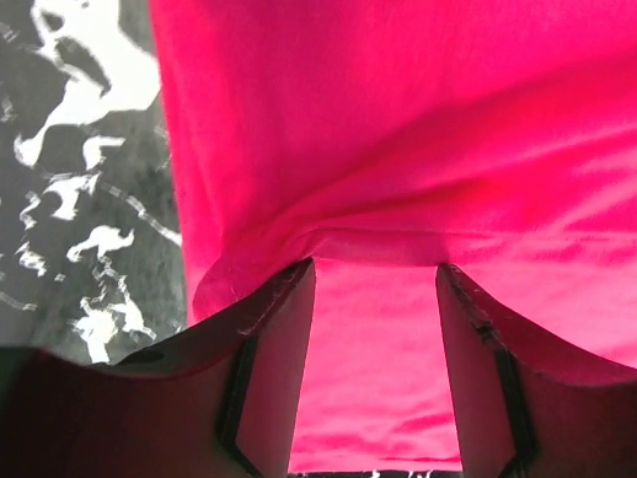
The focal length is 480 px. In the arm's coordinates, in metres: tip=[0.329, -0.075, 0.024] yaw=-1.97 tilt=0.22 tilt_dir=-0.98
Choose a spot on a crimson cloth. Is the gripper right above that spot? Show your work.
Crimson cloth: pixel (522, 98)
Where the gripper would land: (371, 255)
Error right in the image ≈ 0.041 m
Error up in the image ≈ 0.052 m
Image right, in the arm's axes = (cos(yaw), sin(yaw)) = (cos(-1.97), sin(-1.97)) = (-0.389, -0.921)
Image up, in the arm's axes = (-sin(yaw), cos(yaw)) = (0.921, -0.389)
Move = error right × image right + error up × image up = 0.041 × (-0.389, -0.921) + 0.052 × (0.921, -0.389) = (0.032, -0.058) m
Goal = tip + move = (0.329, -0.075) + (0.032, -0.058) = (0.361, -0.133) m
Length of the move = √(0.032² + (-0.058)²) = 0.066 m
Lined up (within 0.02 m)? 0.066 ≥ 0.02, so no
